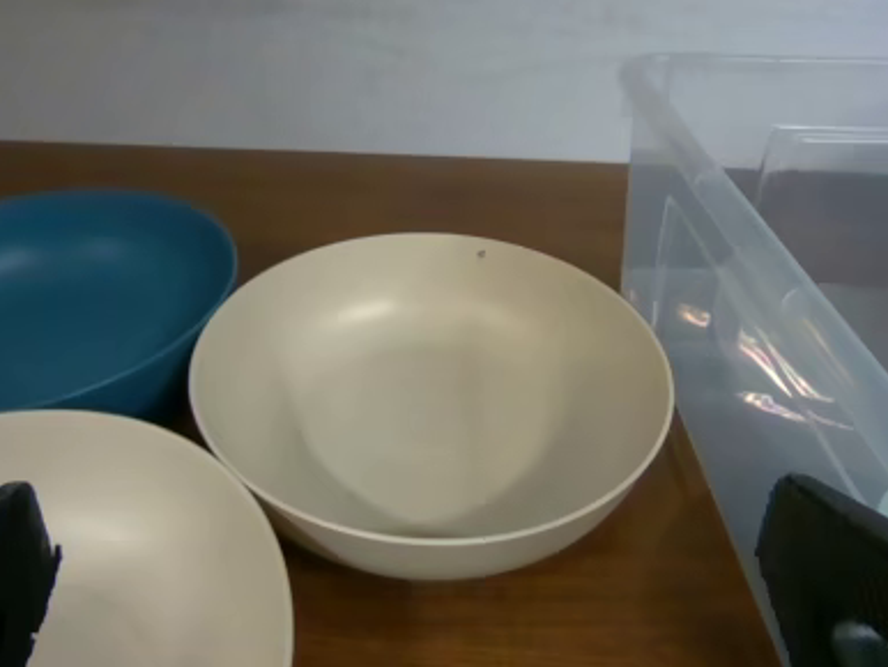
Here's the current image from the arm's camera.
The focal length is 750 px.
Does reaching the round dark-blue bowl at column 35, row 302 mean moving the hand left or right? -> left
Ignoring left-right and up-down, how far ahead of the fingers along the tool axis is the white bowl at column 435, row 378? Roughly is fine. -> roughly 24 cm
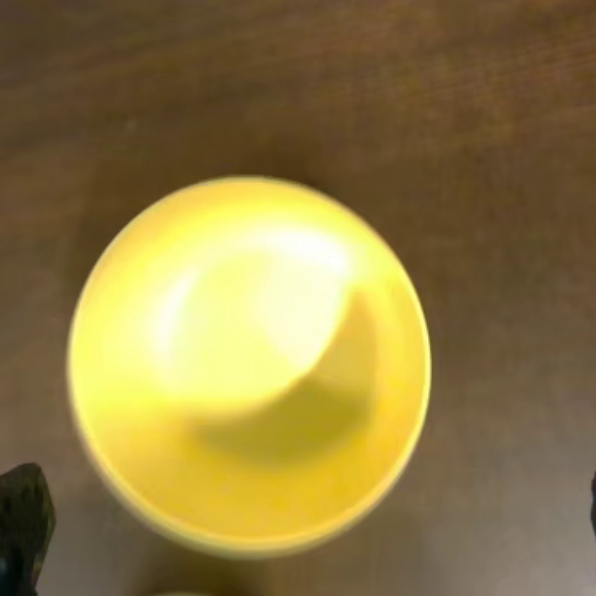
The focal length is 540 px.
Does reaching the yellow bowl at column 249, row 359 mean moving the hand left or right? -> left
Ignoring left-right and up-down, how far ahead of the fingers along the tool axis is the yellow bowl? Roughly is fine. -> roughly 12 cm
